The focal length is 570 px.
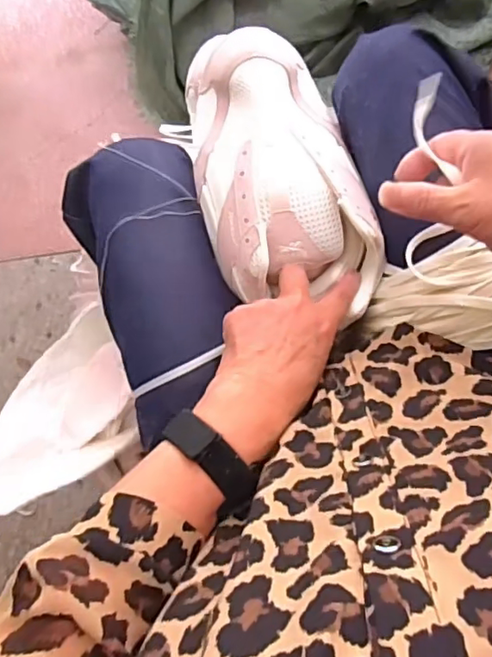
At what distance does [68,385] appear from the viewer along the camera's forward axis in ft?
2.103

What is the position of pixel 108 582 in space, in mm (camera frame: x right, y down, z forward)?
(-66, 123, 306)

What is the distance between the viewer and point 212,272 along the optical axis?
468mm

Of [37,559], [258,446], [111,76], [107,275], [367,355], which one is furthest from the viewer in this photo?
[111,76]

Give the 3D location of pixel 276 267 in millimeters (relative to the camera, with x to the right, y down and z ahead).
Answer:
(24, -48, 432)

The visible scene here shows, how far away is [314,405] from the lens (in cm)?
38.3

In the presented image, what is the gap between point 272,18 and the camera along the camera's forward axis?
2.342 feet

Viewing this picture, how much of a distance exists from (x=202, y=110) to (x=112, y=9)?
444mm

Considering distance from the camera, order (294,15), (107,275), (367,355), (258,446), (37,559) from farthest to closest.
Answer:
(294,15) > (107,275) > (367,355) > (258,446) > (37,559)

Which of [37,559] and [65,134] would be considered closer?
[37,559]

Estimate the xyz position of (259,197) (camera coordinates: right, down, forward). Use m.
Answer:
(0.011, -0.099, 0.414)

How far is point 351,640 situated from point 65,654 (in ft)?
0.486

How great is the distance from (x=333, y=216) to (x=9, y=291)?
712 millimetres

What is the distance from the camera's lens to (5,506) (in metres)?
0.561

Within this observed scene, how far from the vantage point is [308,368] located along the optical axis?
1.266 ft

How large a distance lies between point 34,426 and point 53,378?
0.051m

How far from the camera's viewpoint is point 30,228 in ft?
3.256

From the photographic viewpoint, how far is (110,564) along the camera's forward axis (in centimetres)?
30.8

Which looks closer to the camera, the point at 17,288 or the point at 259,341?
the point at 259,341

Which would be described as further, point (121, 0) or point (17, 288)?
point (17, 288)

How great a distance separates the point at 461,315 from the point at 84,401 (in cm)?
40.0

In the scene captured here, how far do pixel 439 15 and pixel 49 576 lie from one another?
2.741ft

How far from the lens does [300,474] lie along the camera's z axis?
1.095ft
